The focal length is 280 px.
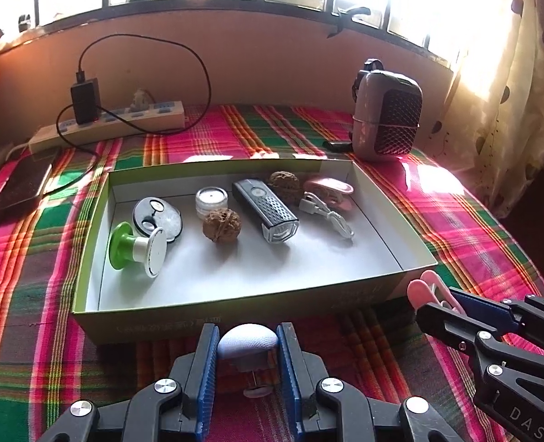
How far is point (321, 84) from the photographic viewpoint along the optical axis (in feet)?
1.764

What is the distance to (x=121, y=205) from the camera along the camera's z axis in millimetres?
232

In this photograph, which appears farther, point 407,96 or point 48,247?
point 407,96

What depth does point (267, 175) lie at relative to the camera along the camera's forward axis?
266 millimetres

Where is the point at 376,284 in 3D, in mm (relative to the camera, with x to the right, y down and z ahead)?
(67, 39, 168)

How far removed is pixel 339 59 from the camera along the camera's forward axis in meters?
0.507

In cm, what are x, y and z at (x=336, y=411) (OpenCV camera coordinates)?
(2.0, 5.3, 6.5)

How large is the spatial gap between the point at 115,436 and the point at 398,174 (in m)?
0.416

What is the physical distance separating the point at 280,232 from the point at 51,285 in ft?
0.592

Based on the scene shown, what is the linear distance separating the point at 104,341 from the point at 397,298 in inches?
8.11

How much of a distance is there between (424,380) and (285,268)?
0.425 ft

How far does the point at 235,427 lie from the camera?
0.375 ft

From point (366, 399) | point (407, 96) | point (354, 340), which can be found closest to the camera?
point (366, 399)

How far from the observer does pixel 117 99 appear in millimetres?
432

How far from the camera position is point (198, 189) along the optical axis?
254 millimetres

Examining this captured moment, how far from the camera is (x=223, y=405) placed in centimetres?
12.3

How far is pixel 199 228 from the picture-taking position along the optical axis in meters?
0.223

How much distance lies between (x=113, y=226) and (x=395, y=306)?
23.5 cm

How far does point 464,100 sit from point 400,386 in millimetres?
762

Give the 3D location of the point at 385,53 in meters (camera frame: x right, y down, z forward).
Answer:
(0.257, -0.380, 0.514)

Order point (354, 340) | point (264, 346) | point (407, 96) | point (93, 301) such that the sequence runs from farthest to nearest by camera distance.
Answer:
point (407, 96), point (354, 340), point (93, 301), point (264, 346)

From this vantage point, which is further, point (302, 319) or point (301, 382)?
point (302, 319)
